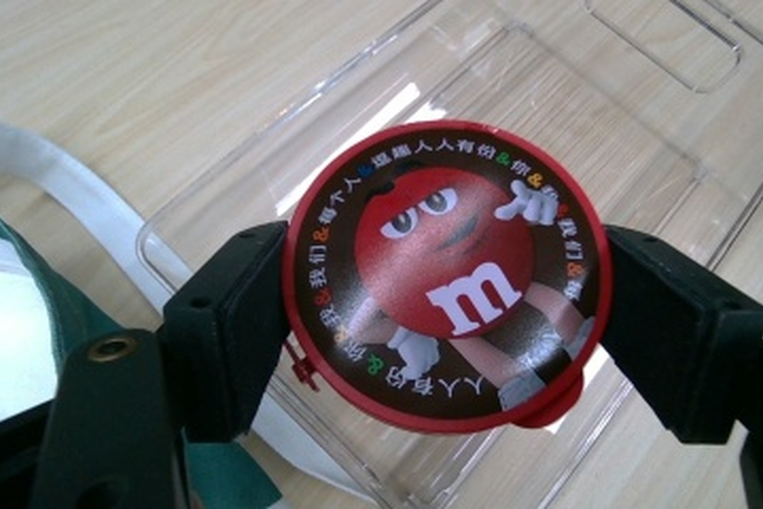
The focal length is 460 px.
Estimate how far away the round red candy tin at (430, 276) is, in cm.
8.9
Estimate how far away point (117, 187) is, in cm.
24.1
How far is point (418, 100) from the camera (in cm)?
27.3
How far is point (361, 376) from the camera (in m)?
0.082
